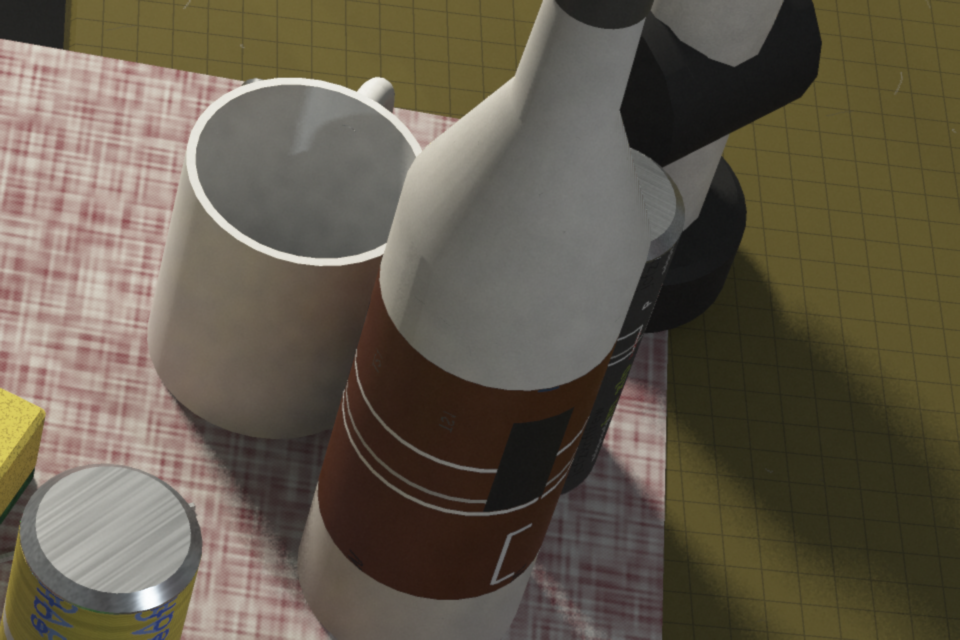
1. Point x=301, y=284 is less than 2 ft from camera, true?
No.
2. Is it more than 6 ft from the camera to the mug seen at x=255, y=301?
No.
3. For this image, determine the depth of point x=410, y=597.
Roughly 4.1 ft.
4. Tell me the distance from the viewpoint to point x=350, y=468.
Roughly 4.0 ft.
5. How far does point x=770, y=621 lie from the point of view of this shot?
Roughly 4.3 ft.
